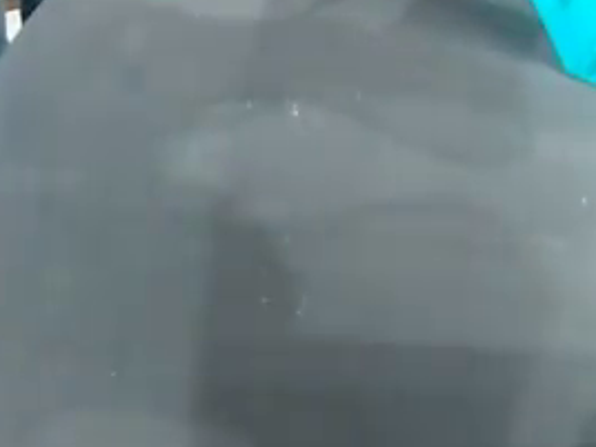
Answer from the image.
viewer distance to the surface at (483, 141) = 39 cm.
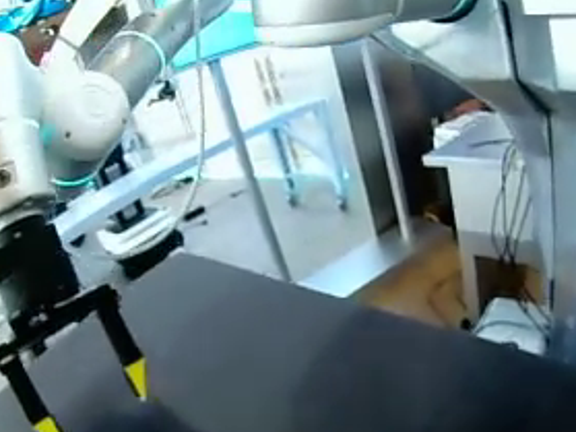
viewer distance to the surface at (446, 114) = 211 cm.
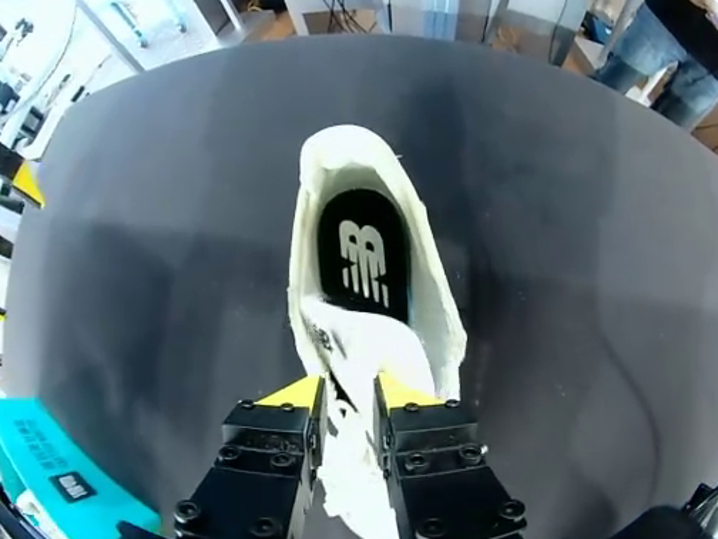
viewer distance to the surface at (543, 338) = 21 cm.
